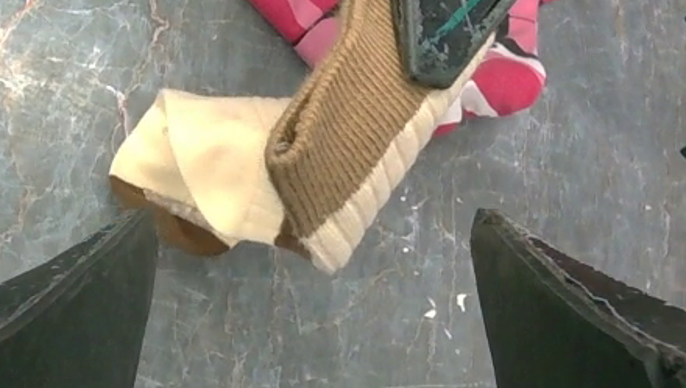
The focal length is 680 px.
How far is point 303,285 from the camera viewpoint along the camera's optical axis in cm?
38.2

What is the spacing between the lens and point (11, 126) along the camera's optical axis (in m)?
0.316

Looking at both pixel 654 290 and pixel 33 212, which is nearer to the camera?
pixel 33 212

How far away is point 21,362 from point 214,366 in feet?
0.917

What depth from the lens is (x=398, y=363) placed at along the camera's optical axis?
0.407m

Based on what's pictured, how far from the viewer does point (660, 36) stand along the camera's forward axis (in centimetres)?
56.8

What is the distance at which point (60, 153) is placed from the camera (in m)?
0.326

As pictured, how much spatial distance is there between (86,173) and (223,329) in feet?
0.351

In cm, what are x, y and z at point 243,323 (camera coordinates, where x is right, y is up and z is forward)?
(-5.3, -6.8, 36.3)

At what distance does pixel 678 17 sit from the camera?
0.584 m

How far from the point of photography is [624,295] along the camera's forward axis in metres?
0.098

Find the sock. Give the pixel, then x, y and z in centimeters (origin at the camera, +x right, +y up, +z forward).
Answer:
[350,106], at (0.1, 2.0, 15.3)

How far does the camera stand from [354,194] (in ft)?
0.531

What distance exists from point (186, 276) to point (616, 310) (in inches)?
11.23

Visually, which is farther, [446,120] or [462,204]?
[462,204]

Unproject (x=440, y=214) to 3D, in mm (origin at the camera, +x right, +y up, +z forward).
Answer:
(62, -12, 434)

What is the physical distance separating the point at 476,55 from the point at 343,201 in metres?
0.048
